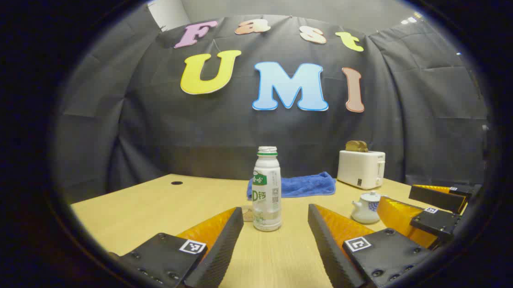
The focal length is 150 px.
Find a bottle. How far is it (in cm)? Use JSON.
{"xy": [267, 169], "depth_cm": 26.0}
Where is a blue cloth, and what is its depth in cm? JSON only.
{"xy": [314, 184], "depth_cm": 49.4}
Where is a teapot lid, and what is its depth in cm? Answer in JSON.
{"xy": [371, 196], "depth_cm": 28.2}
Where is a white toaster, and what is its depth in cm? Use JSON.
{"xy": [361, 165], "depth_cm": 54.2}
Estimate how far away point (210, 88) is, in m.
0.645
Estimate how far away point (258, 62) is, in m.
0.663
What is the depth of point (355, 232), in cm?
7.7
